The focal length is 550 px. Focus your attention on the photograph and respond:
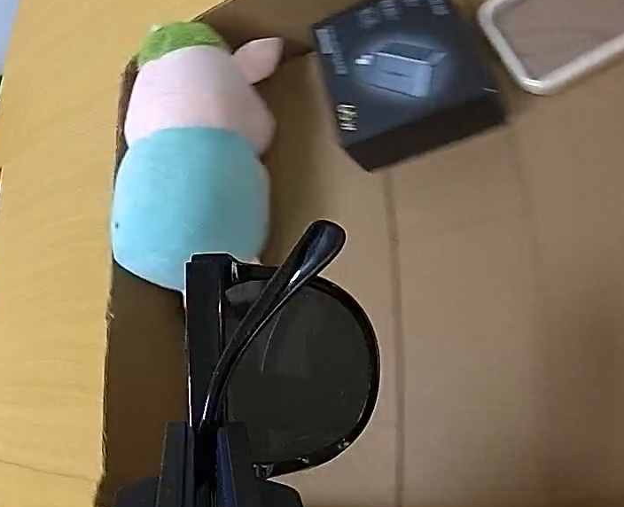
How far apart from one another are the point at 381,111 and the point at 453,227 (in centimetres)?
8.0

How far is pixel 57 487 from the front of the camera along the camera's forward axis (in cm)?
46.0

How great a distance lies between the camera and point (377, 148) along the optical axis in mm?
328

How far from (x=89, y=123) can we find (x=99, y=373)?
27.9cm

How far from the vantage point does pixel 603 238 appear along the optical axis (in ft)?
0.895

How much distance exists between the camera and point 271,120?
38.6 cm

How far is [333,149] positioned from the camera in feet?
1.233

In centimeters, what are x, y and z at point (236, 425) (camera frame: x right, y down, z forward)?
(-1.6, 3.8, 11.4)

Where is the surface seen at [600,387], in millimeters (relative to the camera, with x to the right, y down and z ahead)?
(158, 66, 256)

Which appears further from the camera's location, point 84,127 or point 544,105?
point 84,127

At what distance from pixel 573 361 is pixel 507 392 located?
41 mm

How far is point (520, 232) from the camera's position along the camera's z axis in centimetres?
29.9

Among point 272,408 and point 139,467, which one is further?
point 139,467

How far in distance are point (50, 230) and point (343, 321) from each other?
1.649ft

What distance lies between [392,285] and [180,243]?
0.130m

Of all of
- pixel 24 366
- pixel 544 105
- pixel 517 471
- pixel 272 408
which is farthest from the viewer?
pixel 24 366

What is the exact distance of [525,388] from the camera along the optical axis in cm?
27.9

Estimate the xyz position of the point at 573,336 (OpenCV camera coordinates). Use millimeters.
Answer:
(145, 41, 271)

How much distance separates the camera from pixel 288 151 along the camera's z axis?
39.5cm

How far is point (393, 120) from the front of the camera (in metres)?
0.308

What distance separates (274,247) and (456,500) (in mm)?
207

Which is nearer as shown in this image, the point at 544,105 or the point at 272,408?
the point at 272,408

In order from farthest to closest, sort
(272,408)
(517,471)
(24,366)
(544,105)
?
(24,366) > (544,105) > (517,471) > (272,408)
